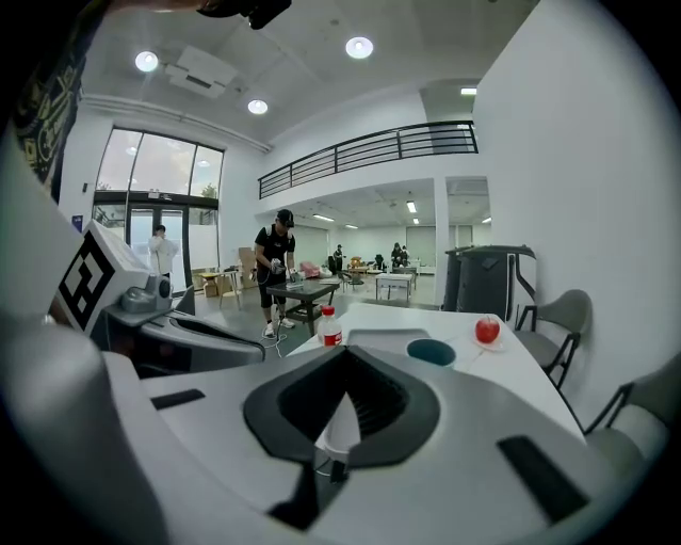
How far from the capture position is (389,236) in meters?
5.608

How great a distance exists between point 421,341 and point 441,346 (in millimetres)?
35

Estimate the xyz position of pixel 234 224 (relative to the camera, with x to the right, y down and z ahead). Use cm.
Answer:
(-328.7, -147.4, 441.1)

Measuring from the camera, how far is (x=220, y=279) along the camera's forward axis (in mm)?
3819

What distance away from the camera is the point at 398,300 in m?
3.372

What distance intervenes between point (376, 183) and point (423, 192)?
142.5 cm

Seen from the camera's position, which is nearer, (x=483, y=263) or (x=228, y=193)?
(x=483, y=263)

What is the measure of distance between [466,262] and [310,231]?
224.49 inches

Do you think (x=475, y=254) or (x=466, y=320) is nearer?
(x=466, y=320)

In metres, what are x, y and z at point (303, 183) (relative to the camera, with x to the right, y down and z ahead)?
(-0.996, -2.332, 3.887)

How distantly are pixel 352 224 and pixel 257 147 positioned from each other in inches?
173.31

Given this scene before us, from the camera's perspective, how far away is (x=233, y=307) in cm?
311.5

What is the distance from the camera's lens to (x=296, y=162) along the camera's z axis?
3.974 metres

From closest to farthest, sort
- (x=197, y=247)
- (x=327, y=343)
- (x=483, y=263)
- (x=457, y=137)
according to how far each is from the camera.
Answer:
(x=327, y=343), (x=483, y=263), (x=457, y=137), (x=197, y=247)

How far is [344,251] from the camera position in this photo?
6537mm

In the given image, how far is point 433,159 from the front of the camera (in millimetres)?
2334

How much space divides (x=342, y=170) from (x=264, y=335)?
370.2 centimetres

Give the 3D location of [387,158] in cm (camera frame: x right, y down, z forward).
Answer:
(97.5, -240.1, 288.5)

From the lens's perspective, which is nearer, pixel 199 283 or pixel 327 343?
pixel 327 343

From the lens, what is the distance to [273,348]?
1.644m

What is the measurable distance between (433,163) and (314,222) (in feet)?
14.748

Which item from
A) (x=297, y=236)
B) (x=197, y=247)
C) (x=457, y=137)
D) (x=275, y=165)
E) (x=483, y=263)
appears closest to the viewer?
(x=483, y=263)

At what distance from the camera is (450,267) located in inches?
76.60
